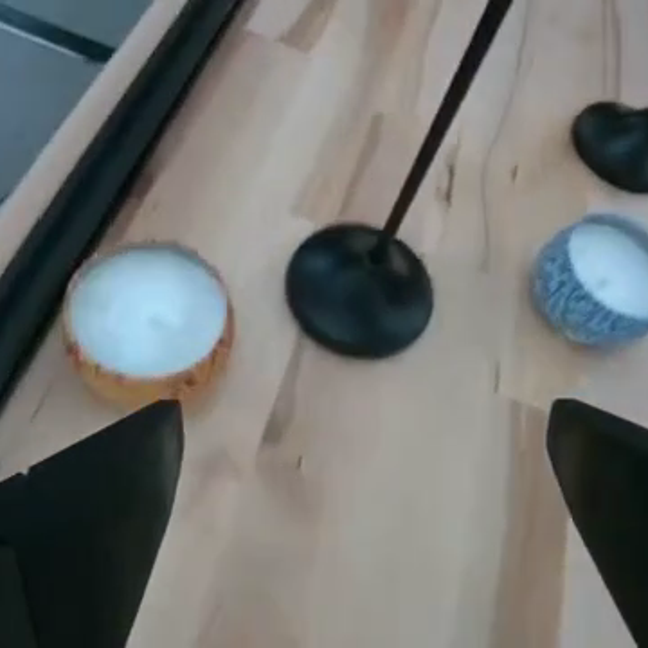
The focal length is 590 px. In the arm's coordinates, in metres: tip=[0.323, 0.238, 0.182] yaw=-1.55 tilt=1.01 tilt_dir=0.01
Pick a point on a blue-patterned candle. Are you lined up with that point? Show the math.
Blue-patterned candle: pixel (603, 270)
Where the gripper would land, going straight down: (335, 607)
Offset right in the picture ≈ 0.132 m
Offset up in the picture ≈ 0.144 m
Picture right, in the arm's axes = (cos(yaw), sin(yaw)) = (cos(-1.55), sin(-1.55)) = (0.021, -1.000)
Picture up, in the arm's axes = (-sin(yaw), cos(yaw)) = (1.000, 0.021)
Move = offset right × picture right + offset up × picture up = 0.132 × (0.021, -1.000) + 0.144 × (1.000, 0.021) = (0.147, -0.129) m
New position = tip + move = (0.323, 0.238) + (0.147, -0.129) = (0.470, 0.109) m
Length of the move = √(0.147² + (-0.129)²) = 0.196 m
Lined up (within 0.02 m)? 0.196 ≥ 0.02, so no
